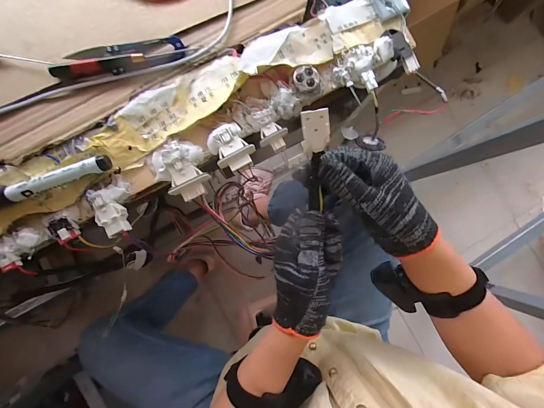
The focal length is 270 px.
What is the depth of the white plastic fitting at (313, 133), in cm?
23.3
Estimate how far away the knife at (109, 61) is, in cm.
28.5
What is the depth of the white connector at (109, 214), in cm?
27.2
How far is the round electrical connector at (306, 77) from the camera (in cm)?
29.0
